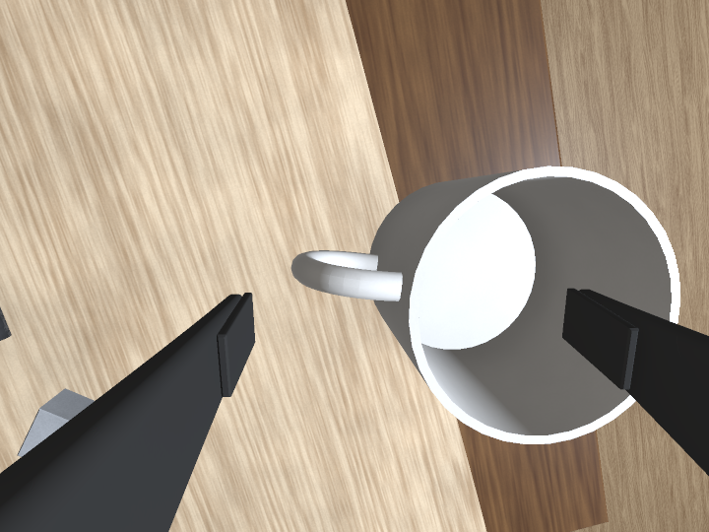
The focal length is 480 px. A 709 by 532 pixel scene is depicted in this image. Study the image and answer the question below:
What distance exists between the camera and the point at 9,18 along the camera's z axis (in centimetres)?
20.8

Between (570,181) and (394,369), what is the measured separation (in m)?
0.13

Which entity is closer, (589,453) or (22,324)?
(22,324)

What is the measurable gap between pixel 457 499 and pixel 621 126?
1.08 metres

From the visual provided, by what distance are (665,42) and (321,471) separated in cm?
123.9

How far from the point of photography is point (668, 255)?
15.0cm

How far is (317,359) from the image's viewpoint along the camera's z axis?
0.792 feet

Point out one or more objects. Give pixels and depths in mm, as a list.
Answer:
- mug (508, 292): 243 mm

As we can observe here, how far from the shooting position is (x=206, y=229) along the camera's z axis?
22.8 cm

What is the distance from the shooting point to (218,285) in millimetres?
232

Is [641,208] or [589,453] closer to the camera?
[641,208]

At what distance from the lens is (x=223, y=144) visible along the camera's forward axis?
8.80 inches

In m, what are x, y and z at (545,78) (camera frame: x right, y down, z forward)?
(0.093, -0.092, 0.235)

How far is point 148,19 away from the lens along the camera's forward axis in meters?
0.21

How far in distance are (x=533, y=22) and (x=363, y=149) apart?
102 mm

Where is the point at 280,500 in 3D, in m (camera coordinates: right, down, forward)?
(-0.039, 0.122, 0.249)

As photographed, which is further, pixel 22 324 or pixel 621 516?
pixel 621 516

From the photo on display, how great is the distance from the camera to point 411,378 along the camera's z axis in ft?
0.81
